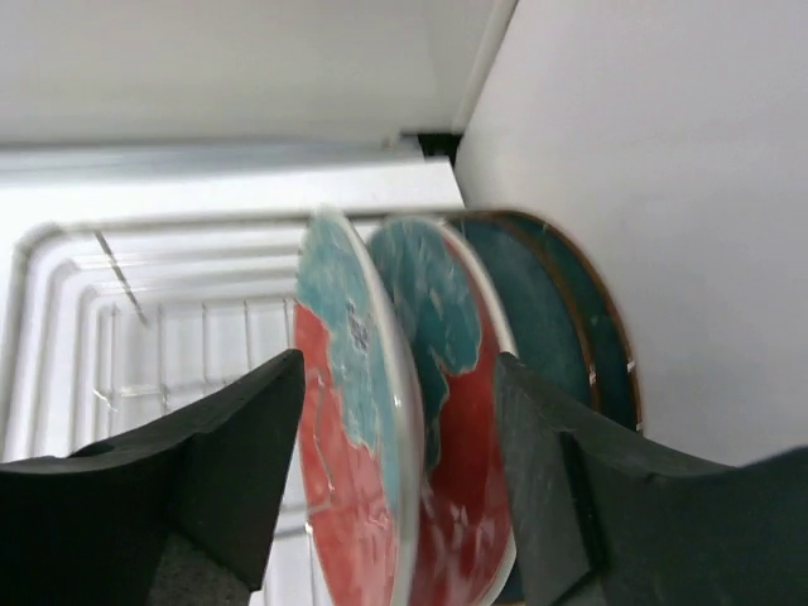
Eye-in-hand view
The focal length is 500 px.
The dish rack at (126, 328) appears at a camera distance of 37.5 centimetres.
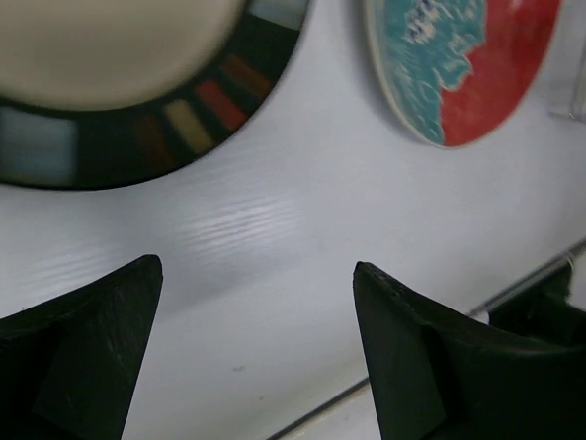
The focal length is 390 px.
The striped plate at (104, 71) appears at a camera distance of 16.6 centimetres.
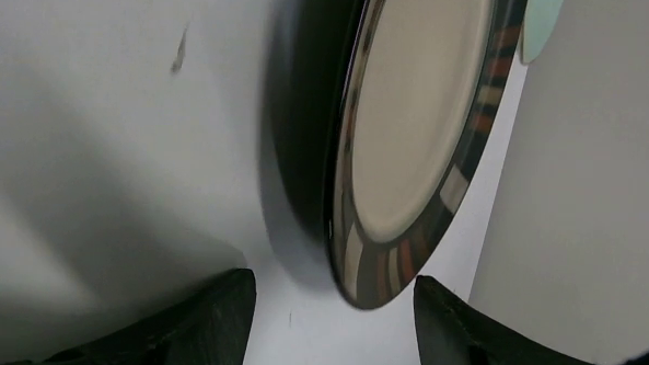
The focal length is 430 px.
The striped plate at (419, 121) appears at a camera distance of 22.2 centimetres.
